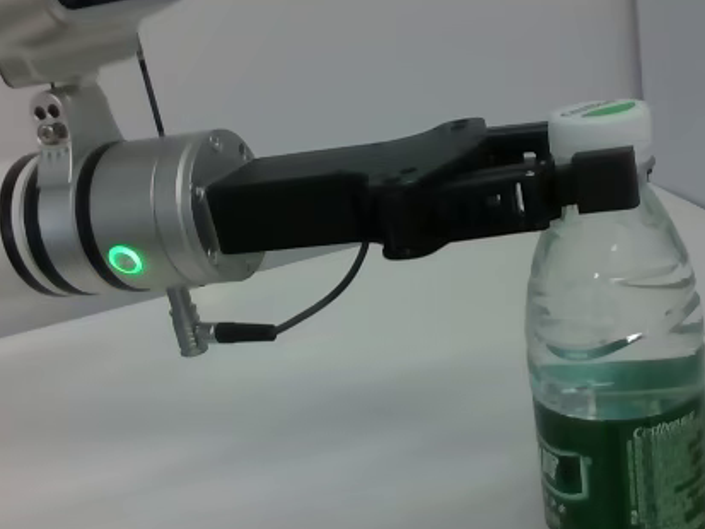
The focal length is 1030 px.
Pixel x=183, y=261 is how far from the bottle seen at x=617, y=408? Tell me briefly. Measured in 3D, the distance from the bottle seen at x=617, y=408 to pixel x=183, y=261 is 15.4 cm.
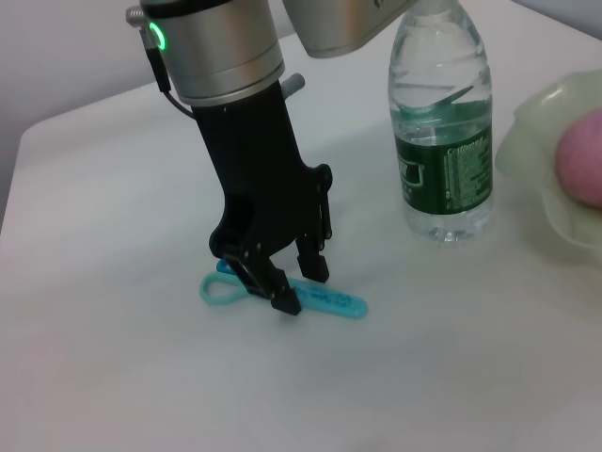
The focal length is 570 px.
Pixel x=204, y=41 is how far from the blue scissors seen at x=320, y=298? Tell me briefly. Measured in 3D, the distance from the blue scissors seen at x=320, y=298 to pixel x=204, y=41 is 17.8 cm.
